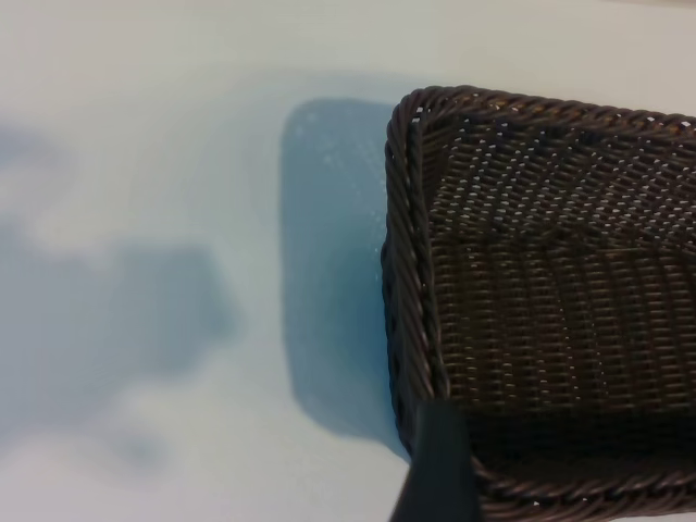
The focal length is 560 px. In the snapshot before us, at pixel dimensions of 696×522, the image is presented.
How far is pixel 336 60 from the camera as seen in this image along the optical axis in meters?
0.28

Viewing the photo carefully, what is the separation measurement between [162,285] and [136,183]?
4.6 cm

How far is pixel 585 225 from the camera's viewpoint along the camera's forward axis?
25.8 cm

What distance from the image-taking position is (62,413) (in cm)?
19.9

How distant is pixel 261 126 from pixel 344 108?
0.04m

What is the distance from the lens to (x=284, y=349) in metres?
0.23

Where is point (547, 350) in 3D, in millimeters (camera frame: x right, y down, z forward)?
(81, 44, 236)

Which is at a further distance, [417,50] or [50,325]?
[417,50]

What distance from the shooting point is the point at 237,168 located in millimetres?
250

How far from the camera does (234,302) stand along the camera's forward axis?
228mm

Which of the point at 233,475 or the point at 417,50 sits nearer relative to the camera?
the point at 233,475

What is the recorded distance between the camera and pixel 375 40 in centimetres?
29.3

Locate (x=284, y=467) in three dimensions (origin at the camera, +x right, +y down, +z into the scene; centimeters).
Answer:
(-2.6, 8.2, 21.0)

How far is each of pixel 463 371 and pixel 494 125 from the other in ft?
0.32

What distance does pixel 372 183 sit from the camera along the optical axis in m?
0.26

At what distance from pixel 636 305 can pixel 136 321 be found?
215 millimetres

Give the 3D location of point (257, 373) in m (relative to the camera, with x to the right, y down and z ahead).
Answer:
(-0.038, 0.050, 0.220)

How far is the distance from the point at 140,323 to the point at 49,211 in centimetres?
5.8

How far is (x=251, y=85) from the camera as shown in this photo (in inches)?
10.48

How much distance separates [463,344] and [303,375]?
0.214 ft

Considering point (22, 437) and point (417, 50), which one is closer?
point (22, 437)
